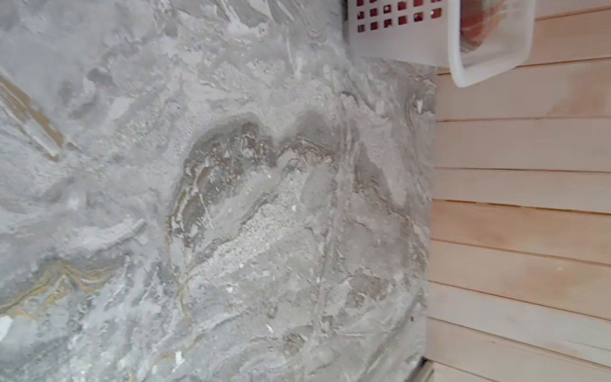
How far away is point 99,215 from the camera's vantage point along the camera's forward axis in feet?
0.635

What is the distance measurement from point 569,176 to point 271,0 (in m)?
0.506

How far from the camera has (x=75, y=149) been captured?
0.179m

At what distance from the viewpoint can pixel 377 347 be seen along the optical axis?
21.55 inches

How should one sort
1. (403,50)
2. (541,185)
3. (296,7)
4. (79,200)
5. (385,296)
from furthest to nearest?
(541,185) → (385,296) → (403,50) → (296,7) → (79,200)

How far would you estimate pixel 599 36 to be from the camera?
1.887 ft

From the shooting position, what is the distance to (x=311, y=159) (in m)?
0.366

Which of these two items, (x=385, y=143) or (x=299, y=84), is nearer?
(x=299, y=84)

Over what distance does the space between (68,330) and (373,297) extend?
0.391 meters

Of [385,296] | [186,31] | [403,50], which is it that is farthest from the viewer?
[385,296]

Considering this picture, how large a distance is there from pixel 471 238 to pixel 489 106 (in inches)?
7.64

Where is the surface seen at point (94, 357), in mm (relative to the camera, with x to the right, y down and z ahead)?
(-115, 85, 199)

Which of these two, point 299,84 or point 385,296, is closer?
point 299,84

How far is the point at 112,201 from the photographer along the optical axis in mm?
199

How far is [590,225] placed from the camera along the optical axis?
63.0 cm

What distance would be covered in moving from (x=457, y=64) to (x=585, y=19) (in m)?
0.361

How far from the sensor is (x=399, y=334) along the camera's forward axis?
616 mm

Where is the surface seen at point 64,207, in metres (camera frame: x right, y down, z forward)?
(-0.118, 0.008, 0.176)

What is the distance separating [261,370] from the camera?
13.15 inches

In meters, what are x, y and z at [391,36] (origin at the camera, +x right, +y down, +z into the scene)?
(0.066, -0.119, 0.354)

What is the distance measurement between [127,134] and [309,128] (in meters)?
0.185

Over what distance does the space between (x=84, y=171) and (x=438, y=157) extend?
1.960 feet

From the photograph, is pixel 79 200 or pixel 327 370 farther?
pixel 327 370
